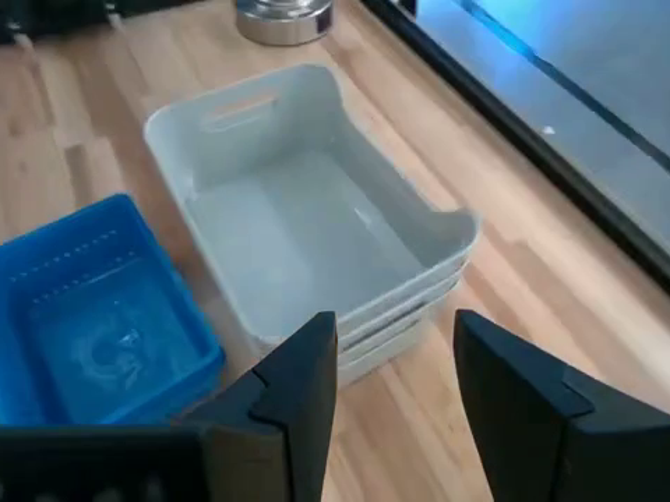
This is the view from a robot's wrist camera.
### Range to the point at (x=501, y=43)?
Maybe 239 centimeters.

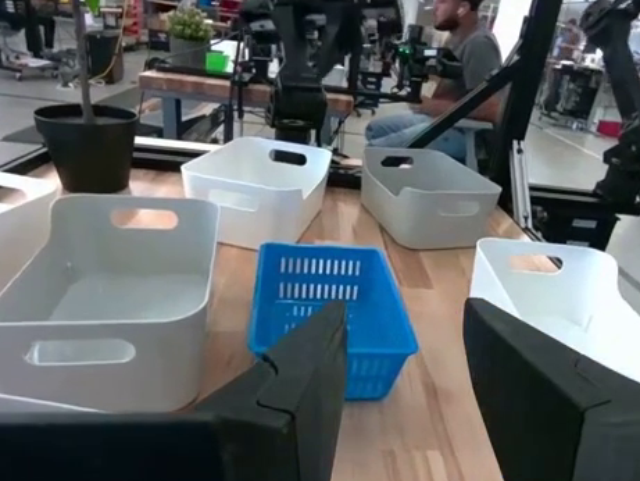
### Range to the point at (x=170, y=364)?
Maybe 29 centimeters.

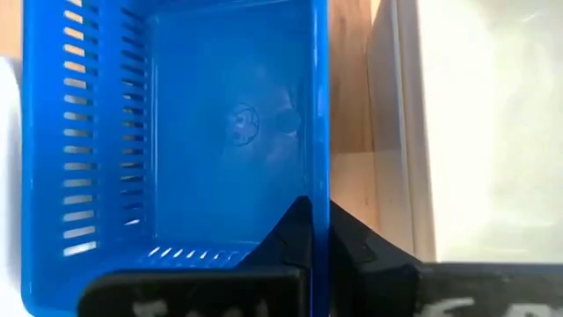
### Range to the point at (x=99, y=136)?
Maybe 16 centimeters.

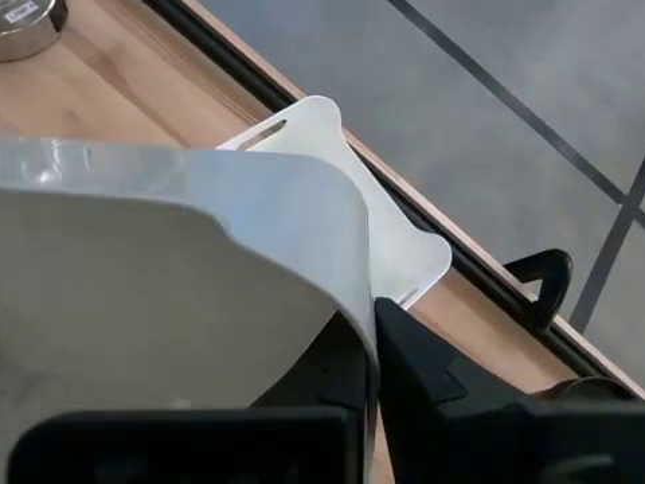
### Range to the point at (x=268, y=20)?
Maybe 175 centimeters.

